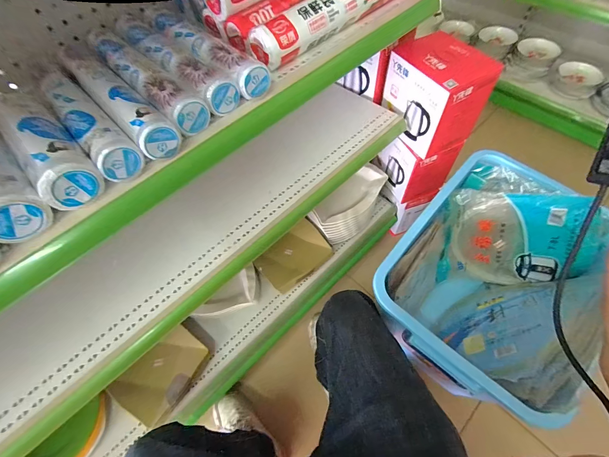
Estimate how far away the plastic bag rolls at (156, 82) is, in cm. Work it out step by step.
Edge pixels: (96, 29), (205, 128)
Physical span ≈ 20.8 cm
Span in pixels = √((205 - 96)² + (128 - 29)²) = 147 px
Focal length ≈ 300 px
Distance = focal length × physical span / span in pixels = 300 × 20.8 / 147 = 42.4 cm
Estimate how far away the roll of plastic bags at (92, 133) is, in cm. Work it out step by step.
Edge pixels: (45, 75), (134, 177)
Physical span ≈ 17.1 cm
Span in pixels = √((134 - 45)² + (177 - 75)²) = 135 px
Distance = focal length × physical span / span in pixels = 300 × 17.1 / 135 = 38.0 cm
